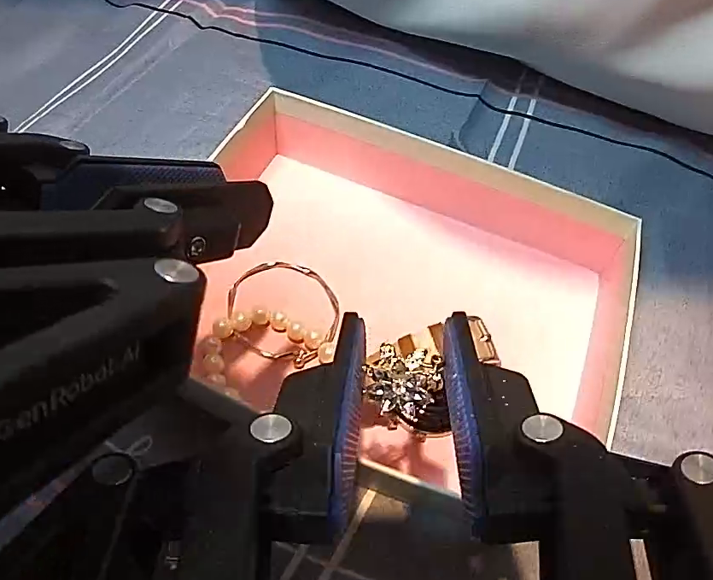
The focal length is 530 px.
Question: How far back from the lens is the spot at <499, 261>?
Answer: approximately 26.5 centimetres

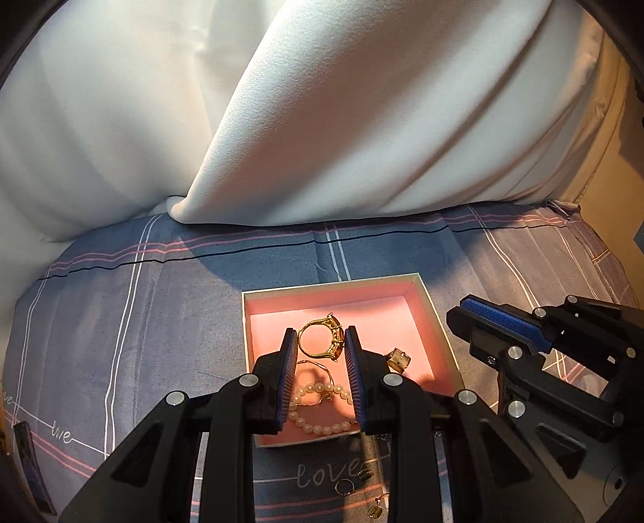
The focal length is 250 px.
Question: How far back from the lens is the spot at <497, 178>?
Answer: approximately 32.0 centimetres

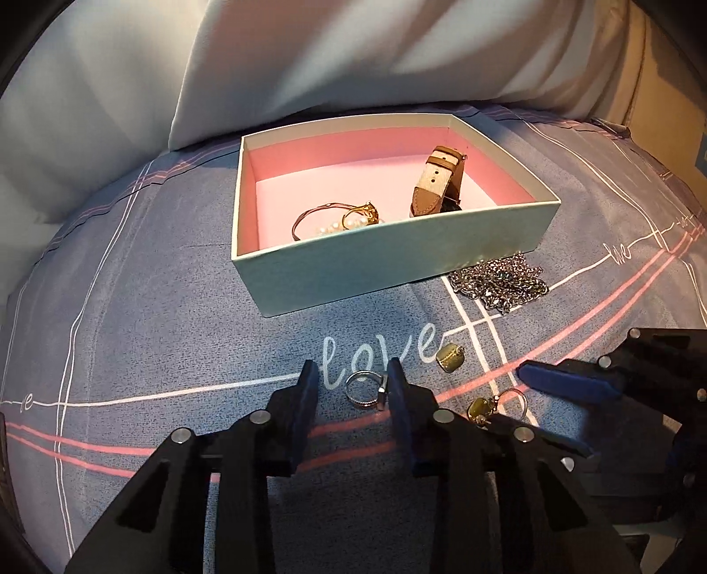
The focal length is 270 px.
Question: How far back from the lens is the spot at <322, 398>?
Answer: approximately 11.5 centimetres

